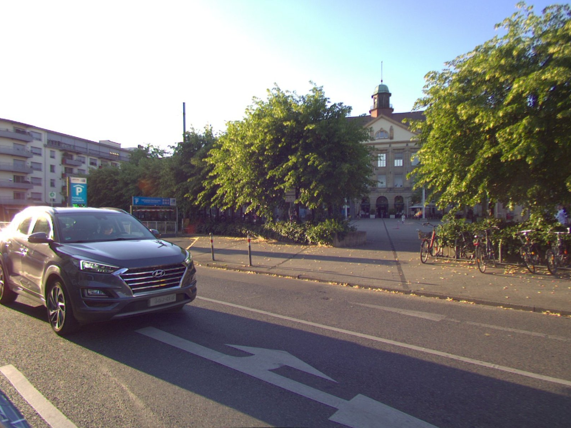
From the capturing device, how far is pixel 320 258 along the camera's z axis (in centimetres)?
1268

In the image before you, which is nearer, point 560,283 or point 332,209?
point 560,283

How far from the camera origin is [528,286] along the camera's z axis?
7614 mm

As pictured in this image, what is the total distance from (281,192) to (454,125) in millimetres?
9463

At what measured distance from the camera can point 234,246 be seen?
699 inches

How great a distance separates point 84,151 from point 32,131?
12560 mm

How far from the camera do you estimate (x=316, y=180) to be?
16053mm

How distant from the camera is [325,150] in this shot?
16575mm

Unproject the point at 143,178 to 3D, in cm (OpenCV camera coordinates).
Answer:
(-1495, -361, 3689)

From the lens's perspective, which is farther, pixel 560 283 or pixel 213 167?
pixel 213 167

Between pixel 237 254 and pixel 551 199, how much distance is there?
10.3m

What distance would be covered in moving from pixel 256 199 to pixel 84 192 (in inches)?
483

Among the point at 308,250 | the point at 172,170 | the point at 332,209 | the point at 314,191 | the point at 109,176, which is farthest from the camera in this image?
the point at 109,176

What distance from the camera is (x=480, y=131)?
11.2 m

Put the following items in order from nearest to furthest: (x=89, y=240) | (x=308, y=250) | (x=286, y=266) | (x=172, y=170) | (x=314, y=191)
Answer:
(x=89, y=240)
(x=286, y=266)
(x=308, y=250)
(x=314, y=191)
(x=172, y=170)

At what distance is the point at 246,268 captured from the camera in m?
10.8

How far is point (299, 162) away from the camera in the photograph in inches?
649

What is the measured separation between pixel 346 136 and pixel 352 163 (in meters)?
1.26

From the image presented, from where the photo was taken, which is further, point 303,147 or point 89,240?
point 303,147

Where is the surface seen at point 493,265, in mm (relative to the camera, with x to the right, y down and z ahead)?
(5762, 1380, 10110)

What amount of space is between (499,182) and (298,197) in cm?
997

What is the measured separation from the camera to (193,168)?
27.7 metres

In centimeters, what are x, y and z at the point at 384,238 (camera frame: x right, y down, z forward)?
(554, 134, 2023)
